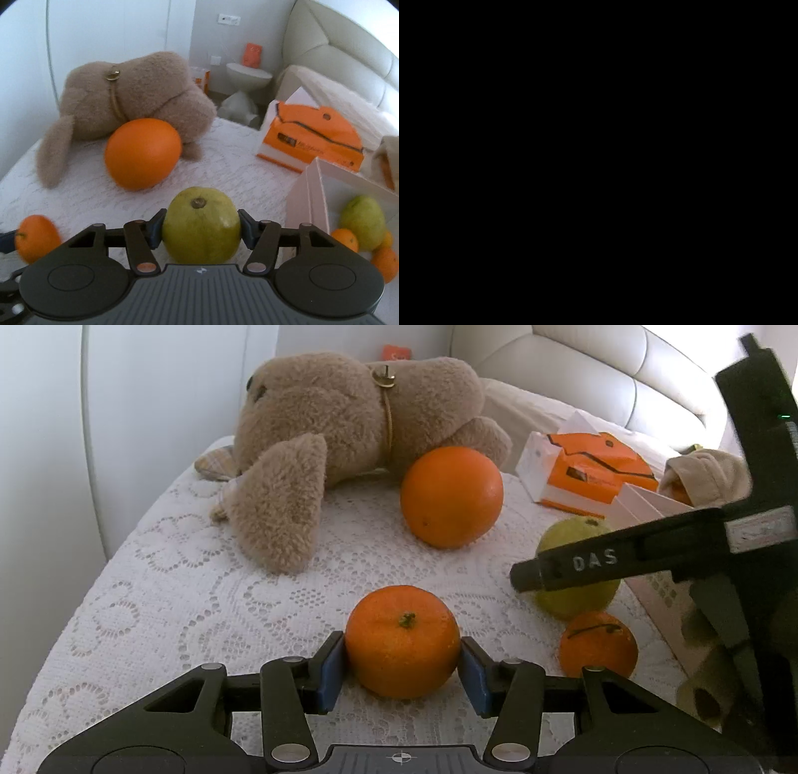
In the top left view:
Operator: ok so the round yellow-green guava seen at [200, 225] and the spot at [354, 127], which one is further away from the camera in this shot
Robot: the spot at [354, 127]
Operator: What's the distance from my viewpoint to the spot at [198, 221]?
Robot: 10.1 cm
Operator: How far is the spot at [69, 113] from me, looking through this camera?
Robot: 17.7 cm
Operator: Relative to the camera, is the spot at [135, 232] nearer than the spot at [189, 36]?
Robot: yes
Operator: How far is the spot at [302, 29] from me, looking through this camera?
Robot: 84.6 cm
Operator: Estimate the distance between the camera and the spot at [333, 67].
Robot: 89.5 cm
